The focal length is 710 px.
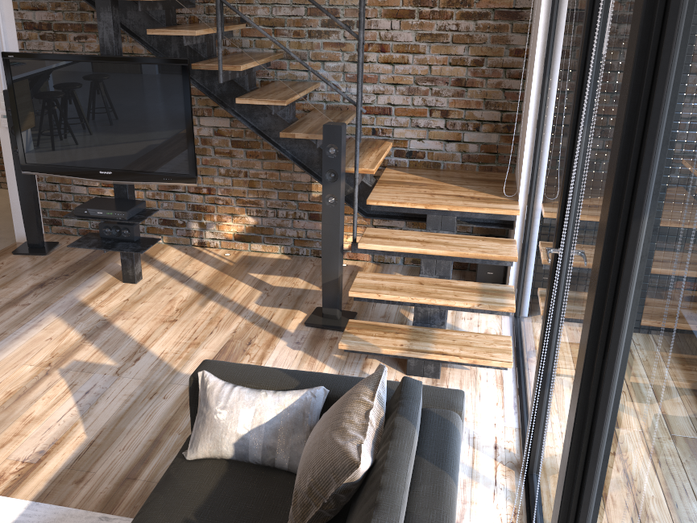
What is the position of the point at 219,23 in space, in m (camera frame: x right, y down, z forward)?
(-0.71, -1.30, 3.92)

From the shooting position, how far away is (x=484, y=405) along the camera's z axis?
3.53m

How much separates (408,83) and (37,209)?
114 inches

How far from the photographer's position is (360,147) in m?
4.71

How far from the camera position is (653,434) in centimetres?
127

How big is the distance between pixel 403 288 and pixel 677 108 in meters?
2.67

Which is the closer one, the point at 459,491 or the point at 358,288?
the point at 459,491

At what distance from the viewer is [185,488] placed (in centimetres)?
230

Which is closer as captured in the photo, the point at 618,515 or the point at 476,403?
the point at 618,515

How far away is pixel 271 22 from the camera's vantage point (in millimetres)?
3910

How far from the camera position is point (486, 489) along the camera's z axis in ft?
9.62

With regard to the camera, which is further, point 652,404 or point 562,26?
point 562,26

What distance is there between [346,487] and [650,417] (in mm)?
959

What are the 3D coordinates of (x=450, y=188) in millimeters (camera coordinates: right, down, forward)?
(642, -460, 4517)

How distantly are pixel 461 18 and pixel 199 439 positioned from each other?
333 cm

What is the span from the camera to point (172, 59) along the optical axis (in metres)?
4.08

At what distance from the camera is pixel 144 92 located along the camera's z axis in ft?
13.8

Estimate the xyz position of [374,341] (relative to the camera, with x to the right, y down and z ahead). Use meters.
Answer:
(0.13, 0.42, 3.74)

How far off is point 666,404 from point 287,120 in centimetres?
362

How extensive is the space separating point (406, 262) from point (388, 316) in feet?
2.96

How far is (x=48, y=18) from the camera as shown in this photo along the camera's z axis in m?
5.14

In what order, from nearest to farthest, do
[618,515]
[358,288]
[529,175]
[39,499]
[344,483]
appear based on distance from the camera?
[618,515] < [344,483] < [39,499] < [358,288] < [529,175]

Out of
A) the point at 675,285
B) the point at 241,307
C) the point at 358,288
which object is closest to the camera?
the point at 675,285
